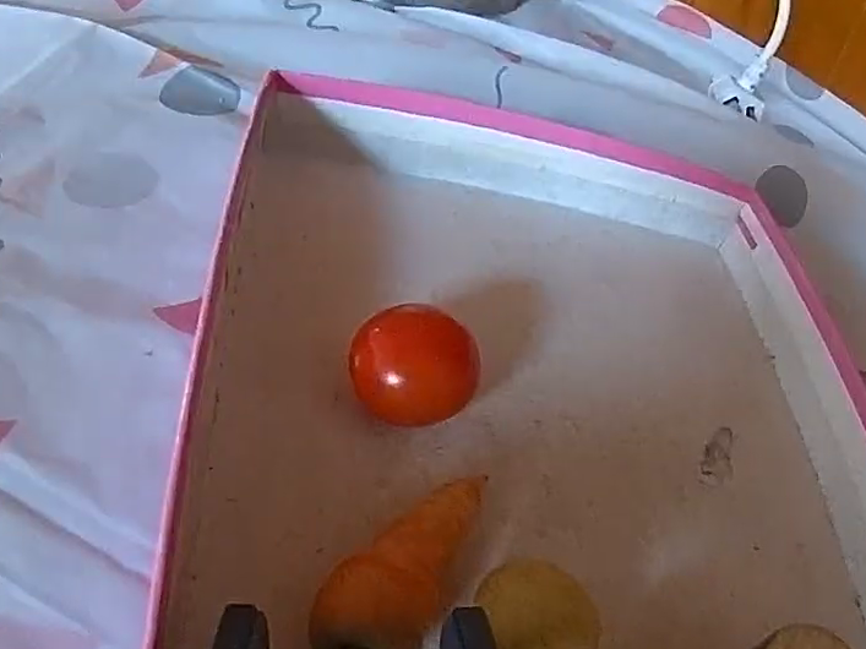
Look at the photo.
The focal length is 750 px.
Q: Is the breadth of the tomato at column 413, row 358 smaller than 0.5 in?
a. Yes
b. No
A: b
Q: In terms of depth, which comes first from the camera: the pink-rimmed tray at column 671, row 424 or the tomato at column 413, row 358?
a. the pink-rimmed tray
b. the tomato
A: b
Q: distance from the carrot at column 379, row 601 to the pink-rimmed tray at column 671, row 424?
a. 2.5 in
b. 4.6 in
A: b
